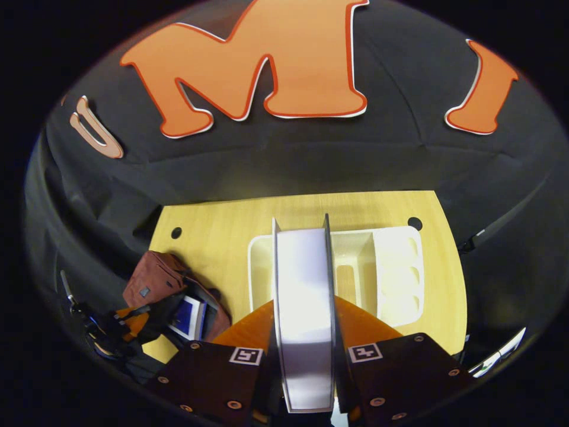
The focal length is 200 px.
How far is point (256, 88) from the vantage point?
20.6cm

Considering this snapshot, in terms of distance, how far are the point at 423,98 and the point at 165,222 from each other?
90.2 cm

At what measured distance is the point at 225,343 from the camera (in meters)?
0.07

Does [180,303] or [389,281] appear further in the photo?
[180,303]

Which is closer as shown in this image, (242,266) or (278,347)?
(278,347)

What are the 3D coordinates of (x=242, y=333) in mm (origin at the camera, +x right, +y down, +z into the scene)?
(-25, 76, 86)

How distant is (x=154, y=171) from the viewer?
0.43 meters

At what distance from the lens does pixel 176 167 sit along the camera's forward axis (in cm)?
41.6

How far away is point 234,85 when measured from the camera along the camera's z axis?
0.657 ft

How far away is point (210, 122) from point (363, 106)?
9.48 inches

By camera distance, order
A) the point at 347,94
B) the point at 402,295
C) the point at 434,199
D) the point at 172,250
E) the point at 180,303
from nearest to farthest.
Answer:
the point at 347,94 → the point at 402,295 → the point at 180,303 → the point at 434,199 → the point at 172,250

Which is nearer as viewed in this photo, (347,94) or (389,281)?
(347,94)

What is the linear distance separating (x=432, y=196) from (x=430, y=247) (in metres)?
0.23

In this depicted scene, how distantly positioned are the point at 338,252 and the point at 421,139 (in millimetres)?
342

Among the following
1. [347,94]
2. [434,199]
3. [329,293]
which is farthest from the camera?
[434,199]

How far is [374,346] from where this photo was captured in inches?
2.28

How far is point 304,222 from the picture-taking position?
58.0cm

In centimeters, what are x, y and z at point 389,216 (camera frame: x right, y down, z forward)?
(32.4, 1.0, 53.3)

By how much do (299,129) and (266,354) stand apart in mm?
323

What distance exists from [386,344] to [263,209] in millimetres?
591

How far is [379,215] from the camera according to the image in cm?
54.3

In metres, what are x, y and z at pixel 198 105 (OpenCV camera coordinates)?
(-0.139, -0.191, 0.232)

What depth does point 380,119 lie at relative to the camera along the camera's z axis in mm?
239
